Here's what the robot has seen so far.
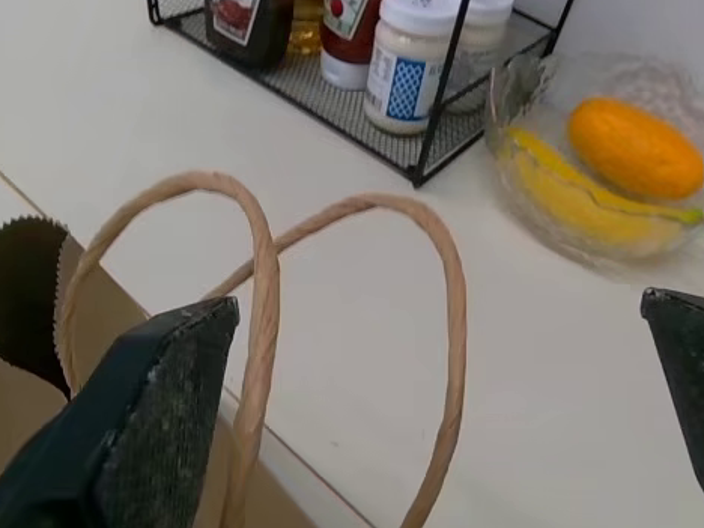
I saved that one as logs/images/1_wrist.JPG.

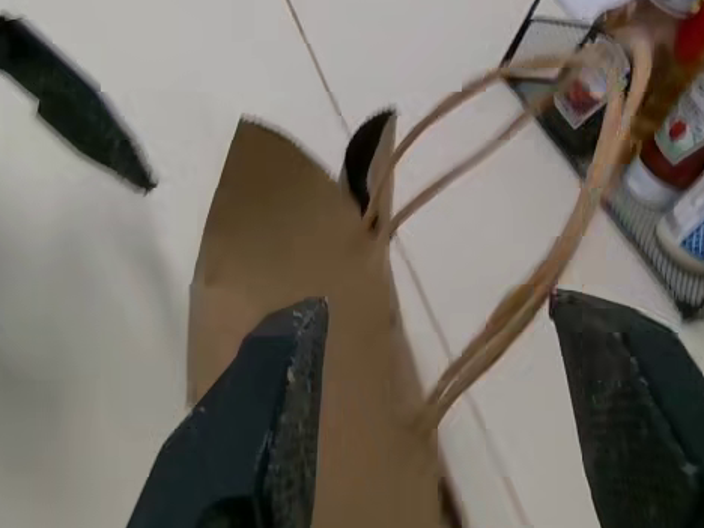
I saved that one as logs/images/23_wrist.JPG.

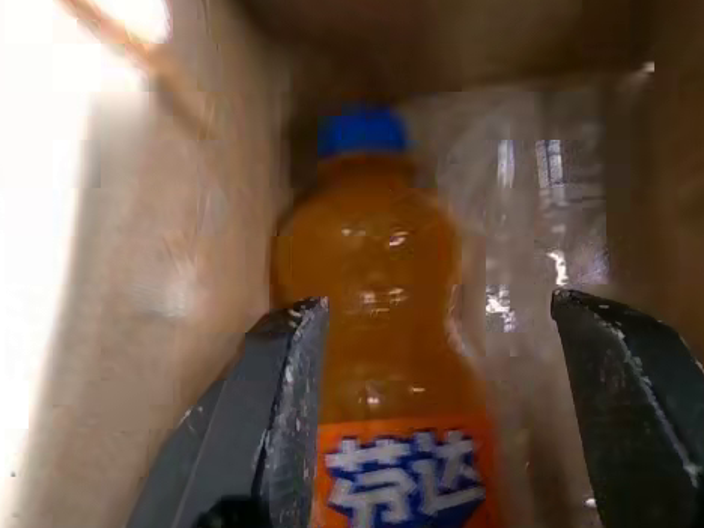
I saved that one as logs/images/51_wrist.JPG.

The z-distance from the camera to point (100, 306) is 0.081 m.
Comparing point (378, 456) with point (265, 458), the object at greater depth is point (378, 456).
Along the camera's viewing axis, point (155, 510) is 0.062 m out.
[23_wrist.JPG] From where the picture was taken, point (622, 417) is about 0.073 m away.
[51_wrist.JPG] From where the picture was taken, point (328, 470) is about 0.111 m away.
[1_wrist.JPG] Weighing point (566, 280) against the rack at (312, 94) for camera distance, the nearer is point (566, 280).
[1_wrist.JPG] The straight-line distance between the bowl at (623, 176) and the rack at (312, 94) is 0.261 m.
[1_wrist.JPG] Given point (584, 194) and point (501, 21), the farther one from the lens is point (501, 21).
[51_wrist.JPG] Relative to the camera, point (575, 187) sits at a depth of 0.132 m.
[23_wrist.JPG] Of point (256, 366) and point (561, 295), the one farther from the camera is point (561, 295).
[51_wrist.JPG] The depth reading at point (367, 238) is 0.124 m.
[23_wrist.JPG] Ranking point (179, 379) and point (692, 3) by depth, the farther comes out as point (692, 3).
